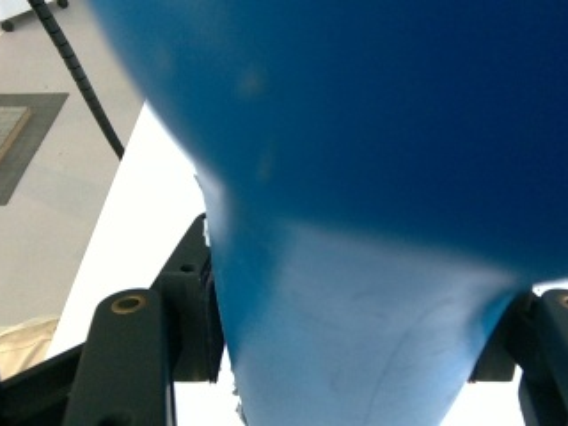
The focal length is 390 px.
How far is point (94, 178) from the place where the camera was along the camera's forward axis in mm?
1150

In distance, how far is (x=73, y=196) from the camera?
1.101 metres

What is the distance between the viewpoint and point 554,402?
61 mm

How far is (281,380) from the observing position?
0.073 metres

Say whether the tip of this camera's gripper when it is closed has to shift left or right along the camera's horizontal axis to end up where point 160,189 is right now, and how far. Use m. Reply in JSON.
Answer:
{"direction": "left", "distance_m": 0.113}

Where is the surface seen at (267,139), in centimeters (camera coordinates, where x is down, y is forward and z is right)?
(-0.8, 4.3, -0.2)

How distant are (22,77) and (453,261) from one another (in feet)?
5.857

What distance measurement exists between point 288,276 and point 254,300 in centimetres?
1.1

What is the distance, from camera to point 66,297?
0.903 metres

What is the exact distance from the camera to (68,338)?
0.792 ft

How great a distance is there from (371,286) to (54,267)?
1079 millimetres

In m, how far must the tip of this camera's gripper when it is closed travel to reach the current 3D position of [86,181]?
1.189

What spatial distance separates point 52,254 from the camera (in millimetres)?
978

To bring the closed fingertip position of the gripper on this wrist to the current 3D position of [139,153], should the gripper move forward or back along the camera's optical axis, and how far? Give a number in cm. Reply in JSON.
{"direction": "forward", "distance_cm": 23.9}

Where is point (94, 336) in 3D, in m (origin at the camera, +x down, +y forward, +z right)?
(0.019, 0.061, -0.030)

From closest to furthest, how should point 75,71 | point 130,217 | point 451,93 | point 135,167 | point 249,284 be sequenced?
point 451,93 → point 249,284 → point 130,217 → point 135,167 → point 75,71

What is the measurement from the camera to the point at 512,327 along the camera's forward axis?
0.239 ft

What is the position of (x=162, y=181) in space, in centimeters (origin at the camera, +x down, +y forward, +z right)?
(-2.6, 32.8, -10.3)

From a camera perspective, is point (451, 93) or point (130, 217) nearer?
point (451, 93)

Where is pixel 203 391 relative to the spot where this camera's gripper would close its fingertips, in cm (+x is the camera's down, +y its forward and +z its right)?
(9.5, 10.8, -5.7)

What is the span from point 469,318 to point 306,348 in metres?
0.027

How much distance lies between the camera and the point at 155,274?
0.887 feet

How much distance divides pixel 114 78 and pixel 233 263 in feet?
5.235

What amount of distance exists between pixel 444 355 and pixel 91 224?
111.3 cm

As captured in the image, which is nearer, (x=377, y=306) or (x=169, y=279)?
(x=377, y=306)

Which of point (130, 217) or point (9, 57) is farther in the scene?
point (9, 57)

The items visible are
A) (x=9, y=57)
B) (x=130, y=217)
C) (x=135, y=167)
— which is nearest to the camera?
(x=130, y=217)
